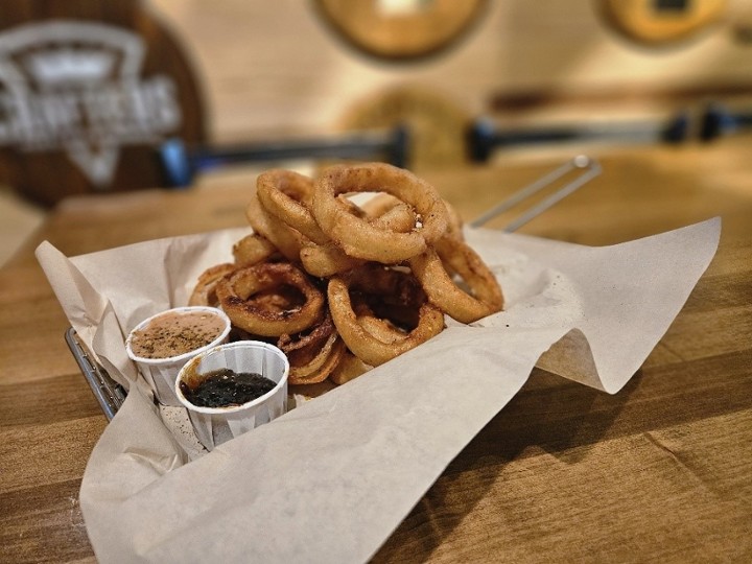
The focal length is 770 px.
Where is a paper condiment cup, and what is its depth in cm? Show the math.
Pixel: (245, 413)
Endpoints: (193, 428), (280, 350)
Size in pixels = sqrt((280 - 193)^2 + (428 - 350)^2) = 117 px
Physical size: about 6.4 cm
Depth = focal length * physical size / size in pixels = 770 * 6.4 / 117 = 42.1 cm
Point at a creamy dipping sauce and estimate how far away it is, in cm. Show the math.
Pixel: (175, 334)
Endpoints: (131, 346), (224, 322)
Size in pixels = sqrt((224 - 131)^2 + (346 - 322)^2) = 96 px
Physical size: about 5.9 cm
Depth = focal length * physical size / size in pixels = 770 * 5.9 / 96 = 47.3 cm
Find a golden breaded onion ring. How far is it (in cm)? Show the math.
Pixel: (363, 229)
Endpoints: (313, 196), (446, 228)
Size in pixels = sqrt((446 - 313)^2 + (228 - 196)^2) = 137 px
Physical size: about 8.0 cm
Depth = focal length * physical size / size in pixels = 770 * 8.0 / 137 = 45.0 cm
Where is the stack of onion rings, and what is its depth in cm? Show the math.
Pixel: (347, 269)
Endpoints: (196, 285), (482, 260)
Size in pixels = sqrt((482 - 196)^2 + (285 - 260)^2) = 287 px
Physical size: about 17.7 cm
Depth = focal length * physical size / size in pixels = 770 * 17.7 / 287 = 47.5 cm
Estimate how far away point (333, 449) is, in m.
0.36
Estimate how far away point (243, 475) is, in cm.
35.5
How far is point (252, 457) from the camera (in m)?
0.36
